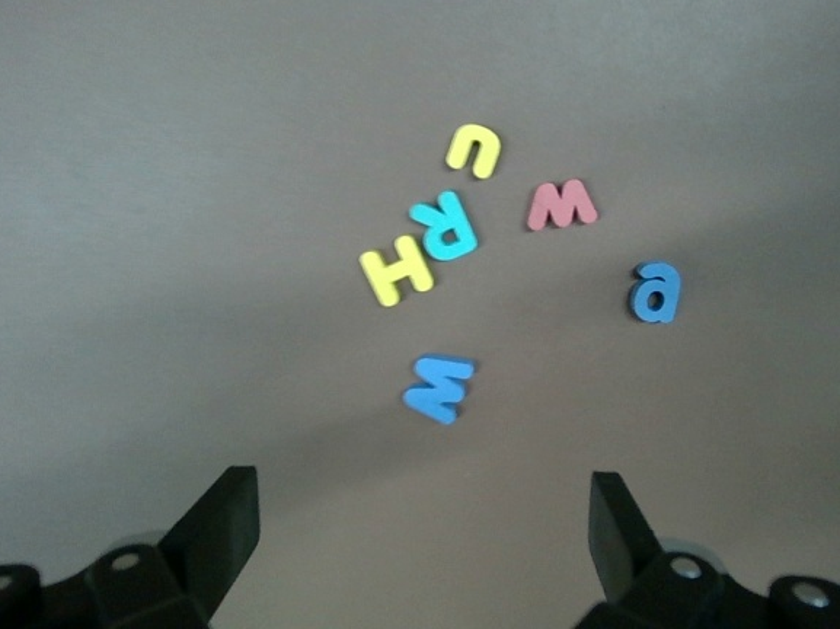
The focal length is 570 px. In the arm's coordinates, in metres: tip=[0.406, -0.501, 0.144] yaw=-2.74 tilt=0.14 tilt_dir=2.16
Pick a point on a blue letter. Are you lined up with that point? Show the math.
Blue letter: at (654, 294)
Going straight down, the gripper lands at: (434, 336)
Offset right in the picture ≈ 0.123 m
Offset up in the picture ≈ 0.021 m
Picture right, in the arm's axes = (cos(yaw), sin(yaw)) = (cos(-2.74), sin(-2.74)) = (-0.920, -0.391)
Picture up, in the arm's axes = (-sin(yaw), cos(yaw)) = (0.391, -0.920)
Move = offset right × picture right + offset up × picture up = 0.123 × (-0.920, -0.391) + 0.021 × (0.391, -0.920) = (-0.105, -0.067) m
Target = tip + move = (0.406, -0.501) + (-0.105, -0.067) = (0.301, -0.568) m
Length of the move = √((-0.105)² + (-0.067)²) = 0.125 m
Lined up (within 0.02 m)? 0.125 ≥ 0.02, so no
